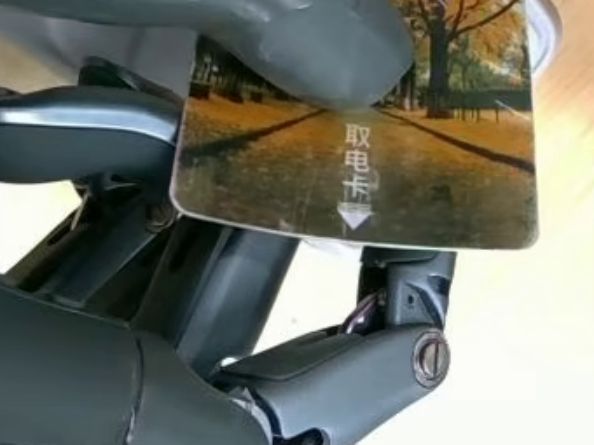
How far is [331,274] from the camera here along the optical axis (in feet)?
0.821

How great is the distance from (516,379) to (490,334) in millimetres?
35

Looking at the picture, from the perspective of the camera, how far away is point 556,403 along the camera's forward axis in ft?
1.089

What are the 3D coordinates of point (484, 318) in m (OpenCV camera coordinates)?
(0.073, 0.037, 0.285)

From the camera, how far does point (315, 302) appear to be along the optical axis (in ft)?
0.835

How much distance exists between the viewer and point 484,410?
1.042 feet

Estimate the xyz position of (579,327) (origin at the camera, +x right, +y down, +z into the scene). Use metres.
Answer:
(0.119, 0.044, 0.308)

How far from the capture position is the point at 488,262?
10.61 inches

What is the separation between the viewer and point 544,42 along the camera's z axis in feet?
0.618

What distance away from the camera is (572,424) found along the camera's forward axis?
34.6cm

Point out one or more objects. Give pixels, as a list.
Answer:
- card [456, 37]

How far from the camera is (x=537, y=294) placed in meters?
0.287
